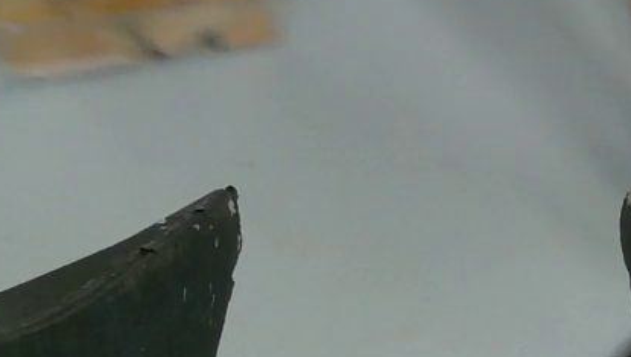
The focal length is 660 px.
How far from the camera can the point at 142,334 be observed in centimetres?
10.7

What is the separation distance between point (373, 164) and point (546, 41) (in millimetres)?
192

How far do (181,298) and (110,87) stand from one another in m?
0.332

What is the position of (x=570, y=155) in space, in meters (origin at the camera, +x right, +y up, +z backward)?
(0.193, 0.016, -0.472)

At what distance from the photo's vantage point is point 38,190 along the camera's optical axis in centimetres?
40.1

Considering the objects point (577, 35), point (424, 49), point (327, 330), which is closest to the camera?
point (327, 330)

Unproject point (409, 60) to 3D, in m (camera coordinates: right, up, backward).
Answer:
(0.070, 0.088, -0.477)

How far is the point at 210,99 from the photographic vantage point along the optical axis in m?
0.438

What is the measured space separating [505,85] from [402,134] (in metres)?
0.098

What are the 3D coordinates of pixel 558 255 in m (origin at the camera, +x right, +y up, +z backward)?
(0.170, -0.055, -0.441)

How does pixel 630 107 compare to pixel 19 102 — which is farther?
pixel 630 107

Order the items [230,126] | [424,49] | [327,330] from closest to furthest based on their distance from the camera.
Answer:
[327,330]
[230,126]
[424,49]

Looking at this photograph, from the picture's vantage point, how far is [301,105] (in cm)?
44.7

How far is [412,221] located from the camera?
432 mm

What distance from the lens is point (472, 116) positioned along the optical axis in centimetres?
46.9

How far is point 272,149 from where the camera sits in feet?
1.422

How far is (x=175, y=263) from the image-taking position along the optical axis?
0.119m

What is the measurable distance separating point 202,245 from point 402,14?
392mm

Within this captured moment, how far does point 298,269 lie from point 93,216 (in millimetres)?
119

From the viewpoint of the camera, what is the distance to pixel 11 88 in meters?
0.418

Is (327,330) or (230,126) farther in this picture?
(230,126)

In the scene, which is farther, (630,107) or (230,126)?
(630,107)

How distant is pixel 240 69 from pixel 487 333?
23.7cm
